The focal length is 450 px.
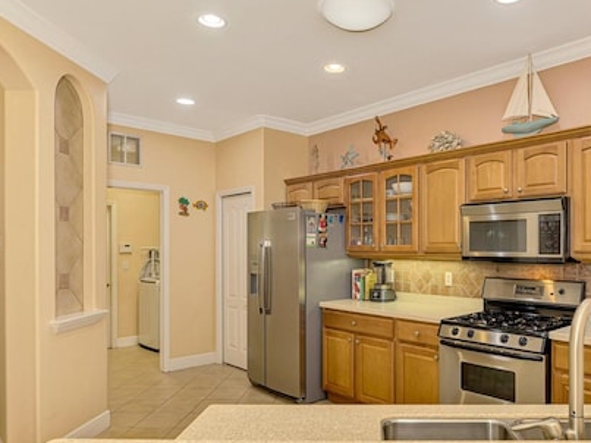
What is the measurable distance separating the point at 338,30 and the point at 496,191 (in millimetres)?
1516

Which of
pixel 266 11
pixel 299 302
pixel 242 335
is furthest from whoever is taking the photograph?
pixel 242 335

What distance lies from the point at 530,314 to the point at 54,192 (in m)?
3.29

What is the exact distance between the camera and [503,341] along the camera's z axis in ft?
8.33

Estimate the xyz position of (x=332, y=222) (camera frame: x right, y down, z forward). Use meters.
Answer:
(0.35, 0.01, 4.18)

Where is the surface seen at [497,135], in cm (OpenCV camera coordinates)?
(157, -67, 335)

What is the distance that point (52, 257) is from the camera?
311 cm

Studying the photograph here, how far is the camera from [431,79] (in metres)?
3.63

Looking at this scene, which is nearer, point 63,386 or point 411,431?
point 411,431

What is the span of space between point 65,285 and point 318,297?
1918 millimetres

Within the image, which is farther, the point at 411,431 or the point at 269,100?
the point at 269,100

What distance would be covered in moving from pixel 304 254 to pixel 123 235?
3.56 meters

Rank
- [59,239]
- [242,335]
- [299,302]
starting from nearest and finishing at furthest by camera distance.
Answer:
1. [59,239]
2. [299,302]
3. [242,335]

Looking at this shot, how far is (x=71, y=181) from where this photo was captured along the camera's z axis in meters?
3.38

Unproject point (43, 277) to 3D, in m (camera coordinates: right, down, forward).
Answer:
(-1.54, 0.36, 3.05)

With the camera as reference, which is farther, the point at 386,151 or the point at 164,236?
the point at 164,236

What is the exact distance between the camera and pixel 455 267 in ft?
11.8

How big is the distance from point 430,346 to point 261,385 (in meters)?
1.92

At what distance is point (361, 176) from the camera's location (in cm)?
410

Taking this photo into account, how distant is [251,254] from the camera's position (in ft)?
14.8

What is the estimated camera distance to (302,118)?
4.87 m

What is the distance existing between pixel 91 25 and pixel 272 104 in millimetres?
1749

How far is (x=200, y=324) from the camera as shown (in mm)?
5343
